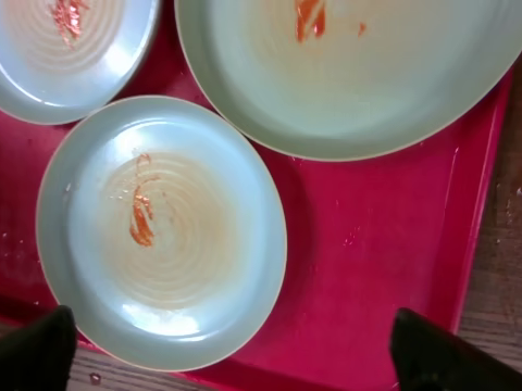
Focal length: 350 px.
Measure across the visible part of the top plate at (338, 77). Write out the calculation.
Physical size ≈ 15.6 cm
Opposite edges: (198, 80), (497, 80)
Size in pixels = 497 − 198 = 299 px
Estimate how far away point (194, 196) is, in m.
0.239
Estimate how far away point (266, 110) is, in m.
0.217
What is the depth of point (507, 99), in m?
0.191
